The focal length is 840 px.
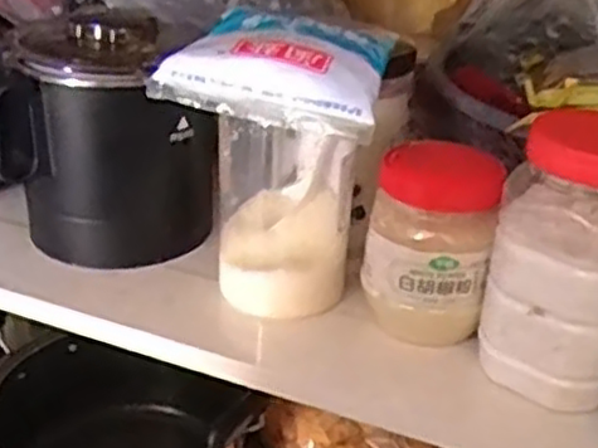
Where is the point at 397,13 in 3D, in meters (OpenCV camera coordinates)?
(0.101, -0.216, 0.865)

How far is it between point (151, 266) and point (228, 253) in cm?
7.0

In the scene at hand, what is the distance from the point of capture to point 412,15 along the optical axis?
2.726ft

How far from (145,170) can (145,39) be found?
87 mm

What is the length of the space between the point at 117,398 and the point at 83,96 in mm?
418

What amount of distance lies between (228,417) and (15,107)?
27.1cm

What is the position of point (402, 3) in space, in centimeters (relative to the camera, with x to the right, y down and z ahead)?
(10.5, -22.6, 86.1)

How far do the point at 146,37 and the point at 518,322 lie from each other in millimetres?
304

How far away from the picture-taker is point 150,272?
1.904 feet

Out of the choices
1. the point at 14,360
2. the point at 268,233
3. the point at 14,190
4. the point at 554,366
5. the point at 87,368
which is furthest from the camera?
the point at 87,368

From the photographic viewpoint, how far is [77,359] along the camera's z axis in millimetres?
841

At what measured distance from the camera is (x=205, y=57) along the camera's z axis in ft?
1.471

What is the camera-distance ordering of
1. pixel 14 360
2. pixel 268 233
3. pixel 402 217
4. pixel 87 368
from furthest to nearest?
pixel 87 368, pixel 14 360, pixel 268 233, pixel 402 217

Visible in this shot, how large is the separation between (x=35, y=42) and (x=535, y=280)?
363 mm

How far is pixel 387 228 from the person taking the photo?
19.89 inches

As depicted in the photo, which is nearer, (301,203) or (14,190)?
(301,203)

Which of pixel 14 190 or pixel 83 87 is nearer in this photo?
pixel 83 87

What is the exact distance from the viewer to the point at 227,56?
0.447 meters

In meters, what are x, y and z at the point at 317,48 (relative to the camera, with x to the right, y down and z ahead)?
(0.010, -0.096, 0.464)

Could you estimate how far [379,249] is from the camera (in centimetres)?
50.7

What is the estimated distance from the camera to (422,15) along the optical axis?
0.828 meters

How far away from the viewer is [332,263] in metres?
0.535

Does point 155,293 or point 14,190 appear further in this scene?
point 14,190
